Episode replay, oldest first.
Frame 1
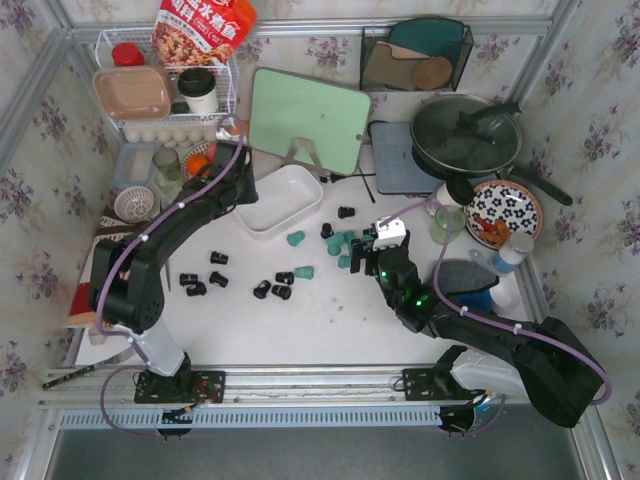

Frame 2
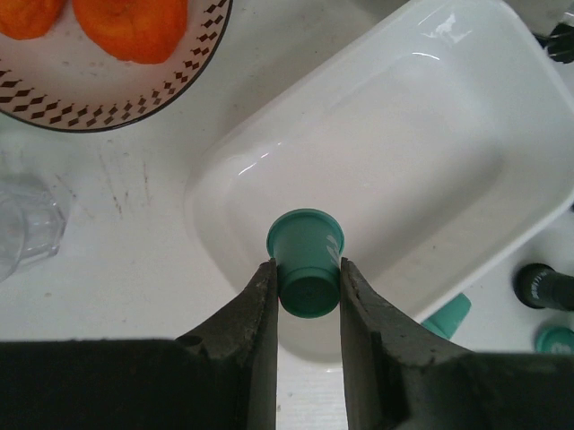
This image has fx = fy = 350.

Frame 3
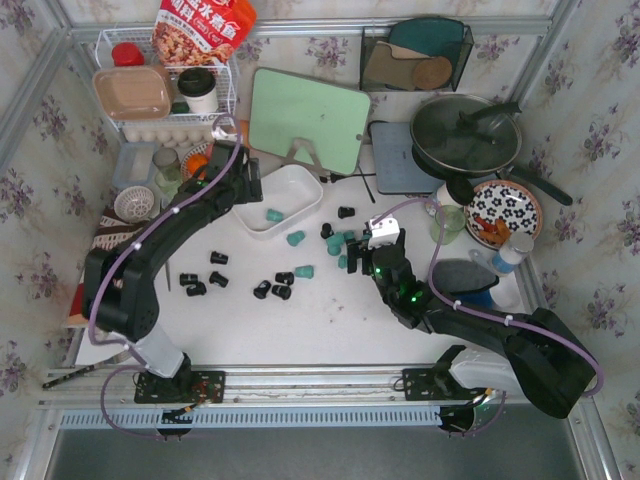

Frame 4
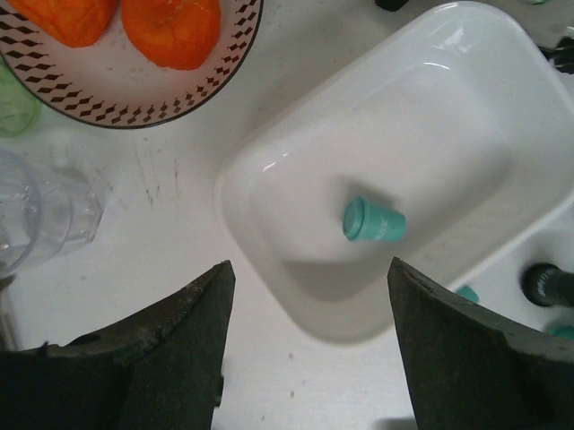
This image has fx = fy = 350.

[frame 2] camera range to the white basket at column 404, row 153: 27.7 cm
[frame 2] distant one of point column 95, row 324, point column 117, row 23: point column 95, row 324
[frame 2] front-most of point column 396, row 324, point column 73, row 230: point column 396, row 324
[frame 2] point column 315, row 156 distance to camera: 27.3 cm
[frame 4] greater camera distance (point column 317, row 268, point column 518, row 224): point column 317, row 268
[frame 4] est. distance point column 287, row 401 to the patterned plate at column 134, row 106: 27.3 cm
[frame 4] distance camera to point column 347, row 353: 29.4 cm
